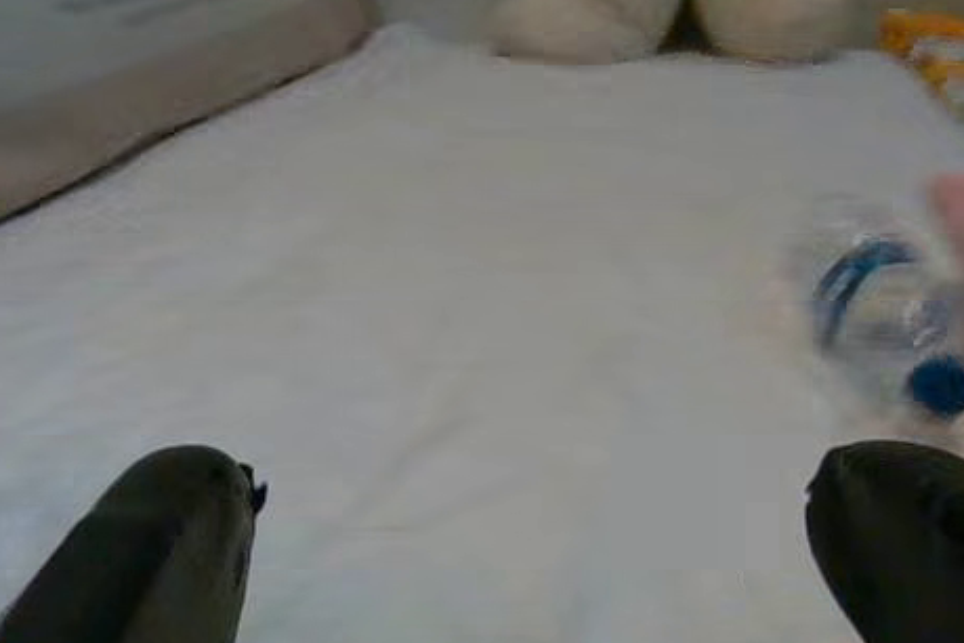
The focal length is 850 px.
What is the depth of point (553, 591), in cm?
33.4
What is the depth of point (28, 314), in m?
0.523
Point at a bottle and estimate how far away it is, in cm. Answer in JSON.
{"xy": [885, 312], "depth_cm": 43.1}
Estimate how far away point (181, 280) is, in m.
0.564
